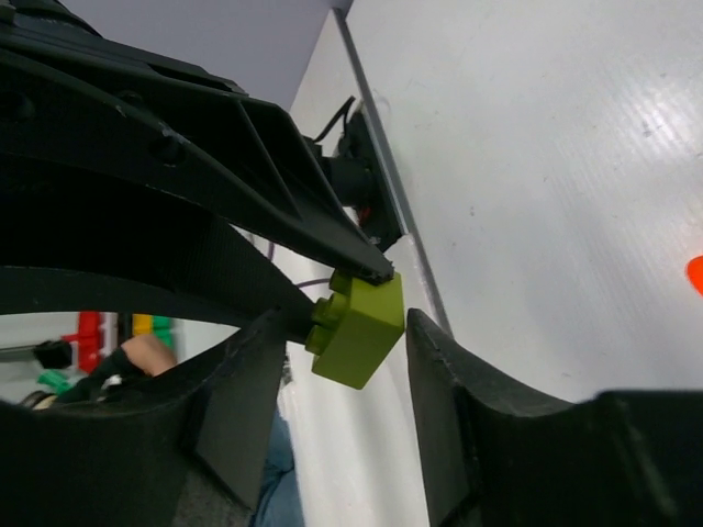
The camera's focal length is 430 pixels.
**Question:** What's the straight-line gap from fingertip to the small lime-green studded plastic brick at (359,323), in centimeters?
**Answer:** 1.7 cm.

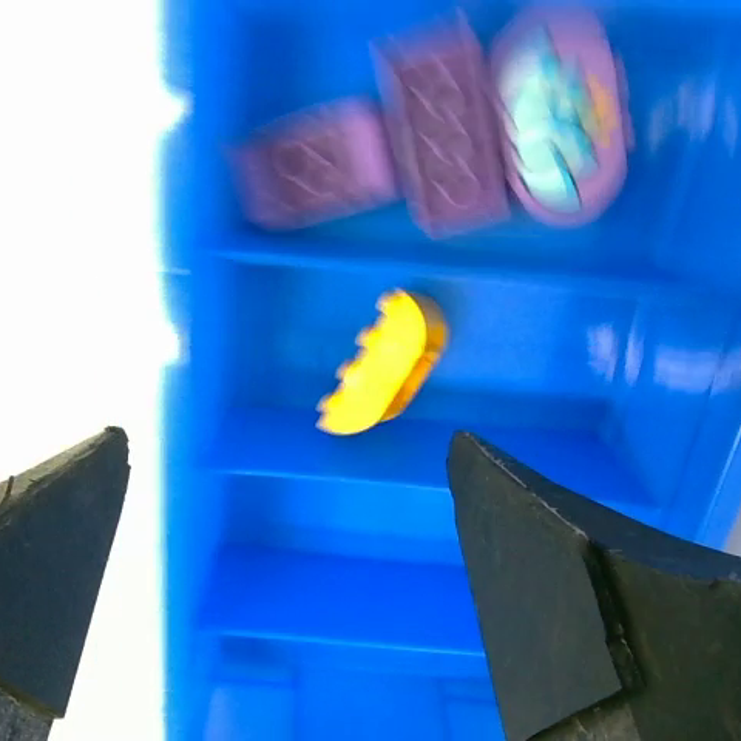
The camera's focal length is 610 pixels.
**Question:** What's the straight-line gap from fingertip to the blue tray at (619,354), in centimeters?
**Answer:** 19.8 cm.

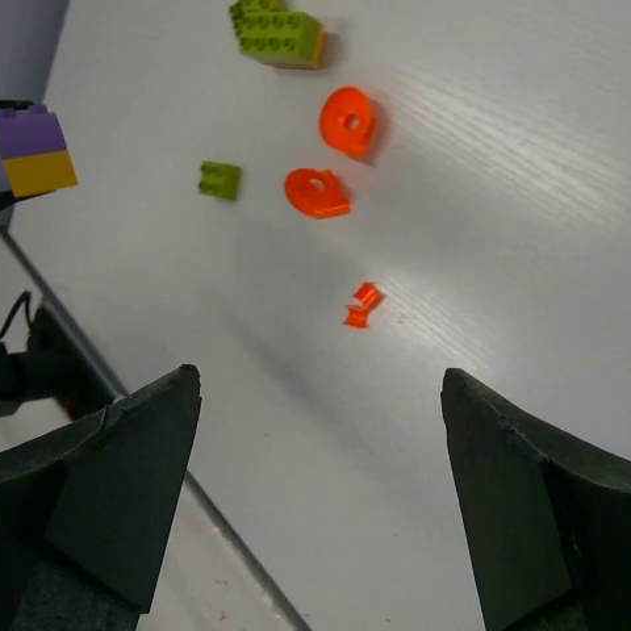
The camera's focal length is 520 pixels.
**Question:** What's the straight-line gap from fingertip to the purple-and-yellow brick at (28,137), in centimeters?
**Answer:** 23.3 cm.

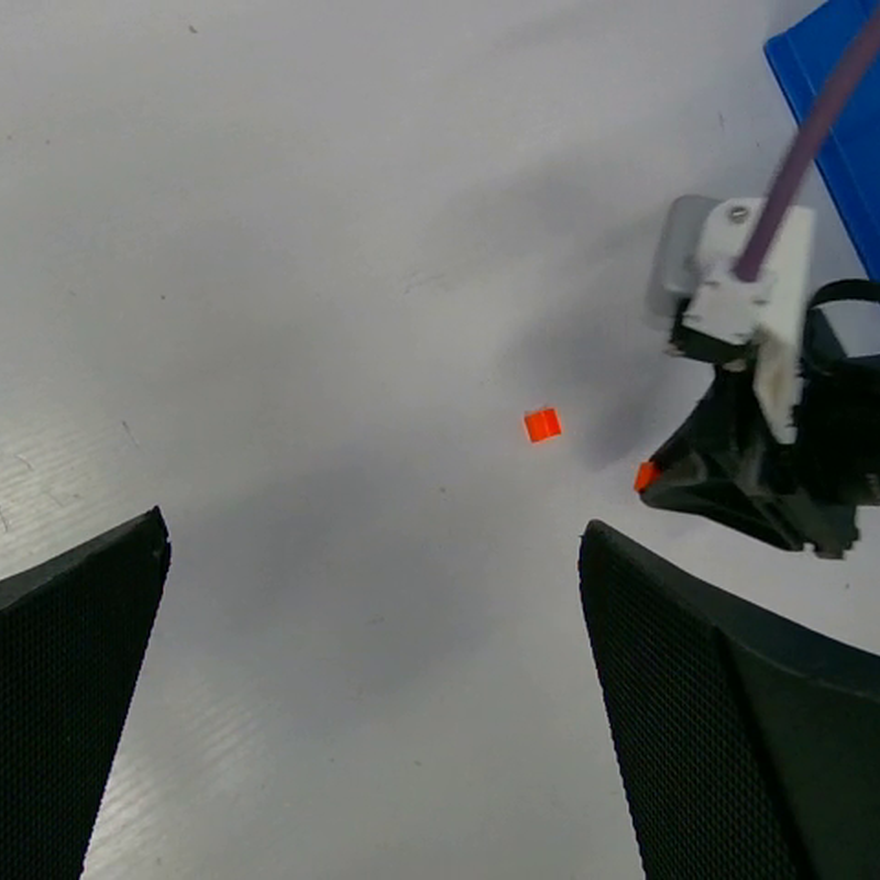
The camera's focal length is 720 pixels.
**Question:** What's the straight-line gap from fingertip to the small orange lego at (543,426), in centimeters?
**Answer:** 27.6 cm.

